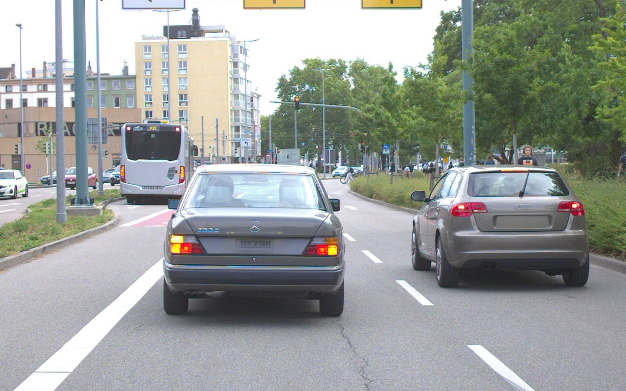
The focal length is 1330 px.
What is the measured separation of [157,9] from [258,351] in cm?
2679

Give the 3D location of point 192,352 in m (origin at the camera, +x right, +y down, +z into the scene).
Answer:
(-0.93, 1.20, 10.28)

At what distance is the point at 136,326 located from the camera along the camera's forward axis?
1179 cm

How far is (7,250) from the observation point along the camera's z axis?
20.1 meters

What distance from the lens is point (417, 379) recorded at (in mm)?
9067

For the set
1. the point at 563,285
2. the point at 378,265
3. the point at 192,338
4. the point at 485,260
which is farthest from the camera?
the point at 378,265

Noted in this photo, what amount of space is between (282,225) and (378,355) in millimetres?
1594

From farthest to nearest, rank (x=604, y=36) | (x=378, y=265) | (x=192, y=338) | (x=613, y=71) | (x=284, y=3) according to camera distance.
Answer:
(x=613, y=71), (x=604, y=36), (x=284, y=3), (x=378, y=265), (x=192, y=338)

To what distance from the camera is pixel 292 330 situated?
11481mm

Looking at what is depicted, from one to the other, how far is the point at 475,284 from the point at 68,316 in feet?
16.2

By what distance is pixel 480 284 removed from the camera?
1617 cm

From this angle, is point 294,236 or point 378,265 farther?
point 378,265

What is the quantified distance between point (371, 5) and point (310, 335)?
25893 millimetres

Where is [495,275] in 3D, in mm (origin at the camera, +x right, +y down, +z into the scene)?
(2075, 901, 15117)

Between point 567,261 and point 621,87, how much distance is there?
49.3 meters

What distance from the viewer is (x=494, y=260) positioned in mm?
14474

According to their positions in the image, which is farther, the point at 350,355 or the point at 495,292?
the point at 495,292

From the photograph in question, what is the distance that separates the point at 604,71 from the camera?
6360 cm

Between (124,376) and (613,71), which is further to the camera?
(613,71)

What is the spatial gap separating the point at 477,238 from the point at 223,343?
4577 millimetres

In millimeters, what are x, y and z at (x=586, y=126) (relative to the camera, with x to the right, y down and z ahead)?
(13305, -3326, 64490)

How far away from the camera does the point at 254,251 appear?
37.0 feet

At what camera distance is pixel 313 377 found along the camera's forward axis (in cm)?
916
